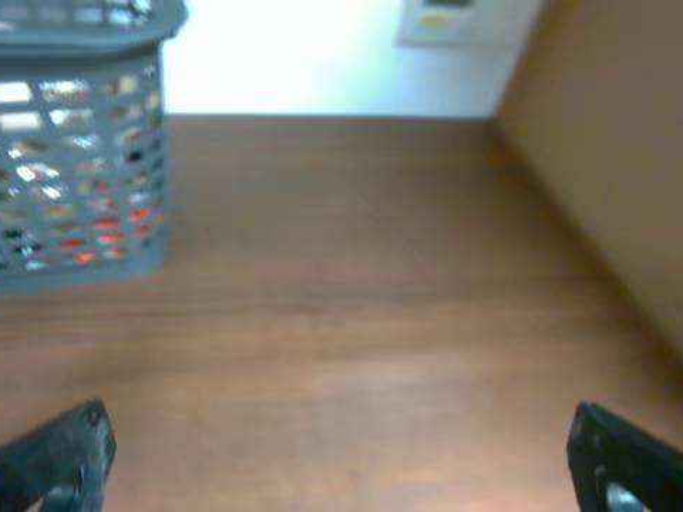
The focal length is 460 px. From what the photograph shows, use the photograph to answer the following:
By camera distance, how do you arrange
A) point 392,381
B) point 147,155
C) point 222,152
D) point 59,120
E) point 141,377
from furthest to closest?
point 222,152 > point 392,381 > point 141,377 > point 147,155 > point 59,120

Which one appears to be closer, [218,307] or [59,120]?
[59,120]

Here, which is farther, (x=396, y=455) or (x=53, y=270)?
(x=53, y=270)

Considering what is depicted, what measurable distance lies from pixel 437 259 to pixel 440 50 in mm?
387

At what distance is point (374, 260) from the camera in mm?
587

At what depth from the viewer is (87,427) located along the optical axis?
8.6cm

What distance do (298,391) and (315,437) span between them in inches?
1.87

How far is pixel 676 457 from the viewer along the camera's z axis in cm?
6.9

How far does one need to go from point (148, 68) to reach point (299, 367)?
301 millimetres

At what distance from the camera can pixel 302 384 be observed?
1.495ft

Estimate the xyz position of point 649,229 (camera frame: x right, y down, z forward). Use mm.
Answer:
(399, -34, 593)

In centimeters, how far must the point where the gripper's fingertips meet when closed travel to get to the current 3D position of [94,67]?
32.8

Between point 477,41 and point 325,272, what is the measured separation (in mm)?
497

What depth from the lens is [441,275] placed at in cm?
58.8

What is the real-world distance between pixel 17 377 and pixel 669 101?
2.522 ft

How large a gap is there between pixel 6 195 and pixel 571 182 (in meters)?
0.724

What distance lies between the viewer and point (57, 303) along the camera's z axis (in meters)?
0.478

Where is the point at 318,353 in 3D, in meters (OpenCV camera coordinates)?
(-0.024, 0.102, 0.482)

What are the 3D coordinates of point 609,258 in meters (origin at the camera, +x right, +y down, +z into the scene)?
(0.382, 0.003, 0.653)

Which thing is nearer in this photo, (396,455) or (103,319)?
(396,455)

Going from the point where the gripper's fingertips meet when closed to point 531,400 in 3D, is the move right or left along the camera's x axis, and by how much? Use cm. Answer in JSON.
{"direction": "right", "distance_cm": 19.8}

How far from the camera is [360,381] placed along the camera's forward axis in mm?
467

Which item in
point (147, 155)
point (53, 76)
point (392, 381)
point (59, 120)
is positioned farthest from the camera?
point (392, 381)

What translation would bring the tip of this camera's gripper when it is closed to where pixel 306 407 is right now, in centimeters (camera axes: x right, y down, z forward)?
(-3.3, 11.0, 34.5)

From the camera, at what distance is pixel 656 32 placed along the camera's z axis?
566 mm

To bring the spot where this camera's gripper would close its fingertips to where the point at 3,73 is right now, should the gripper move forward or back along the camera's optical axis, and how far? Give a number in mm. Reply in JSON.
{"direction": "forward", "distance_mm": 206}

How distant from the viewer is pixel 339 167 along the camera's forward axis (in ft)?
2.349
